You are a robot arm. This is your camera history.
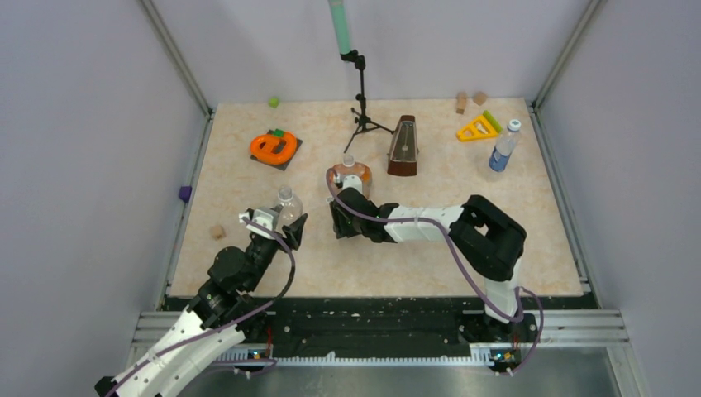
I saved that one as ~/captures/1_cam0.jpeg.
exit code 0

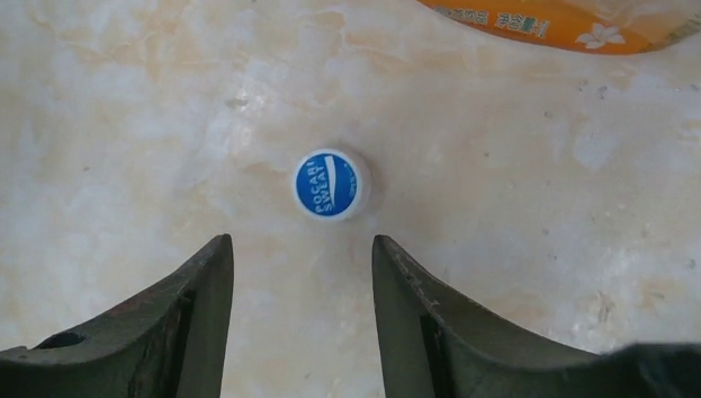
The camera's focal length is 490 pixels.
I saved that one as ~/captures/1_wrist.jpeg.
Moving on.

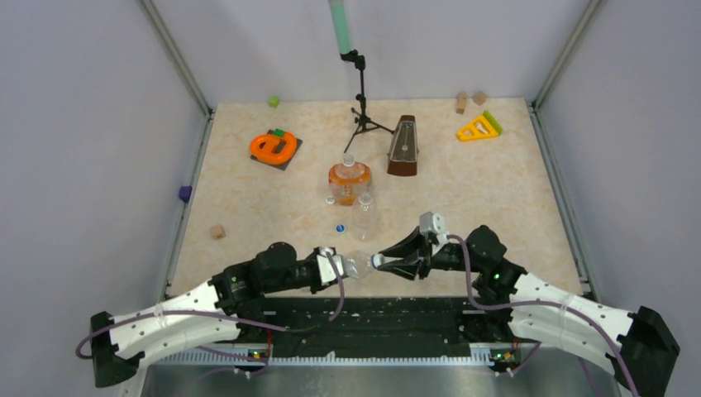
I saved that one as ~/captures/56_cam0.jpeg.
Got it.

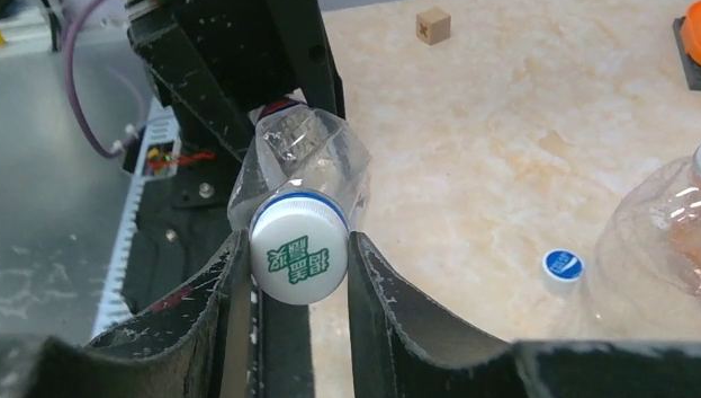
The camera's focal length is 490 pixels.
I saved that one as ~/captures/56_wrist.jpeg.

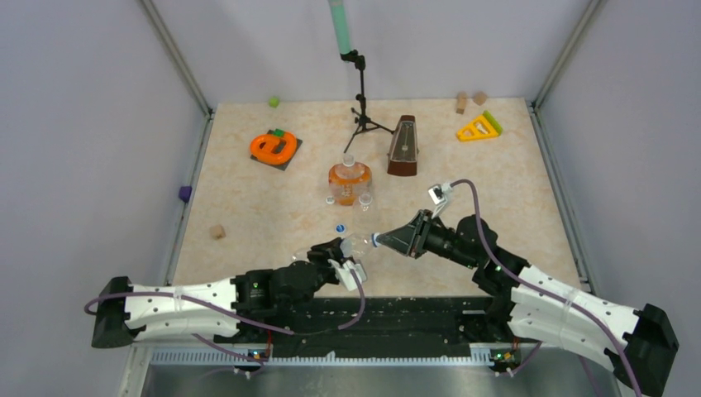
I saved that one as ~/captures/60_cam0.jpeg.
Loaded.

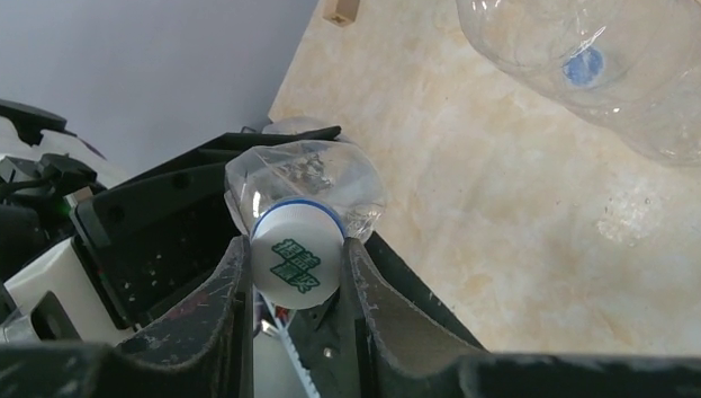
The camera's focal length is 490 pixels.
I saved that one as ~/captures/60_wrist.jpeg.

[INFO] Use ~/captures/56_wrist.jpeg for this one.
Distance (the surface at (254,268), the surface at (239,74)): 12.2 centimetres
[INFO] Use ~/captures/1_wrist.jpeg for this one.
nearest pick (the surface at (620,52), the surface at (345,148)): the surface at (620,52)
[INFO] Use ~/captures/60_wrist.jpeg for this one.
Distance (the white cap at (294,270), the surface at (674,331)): 21.6 centimetres
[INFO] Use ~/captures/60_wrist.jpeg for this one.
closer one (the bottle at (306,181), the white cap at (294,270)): the white cap
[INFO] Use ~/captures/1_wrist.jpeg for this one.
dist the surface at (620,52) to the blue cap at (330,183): 10.9 centimetres
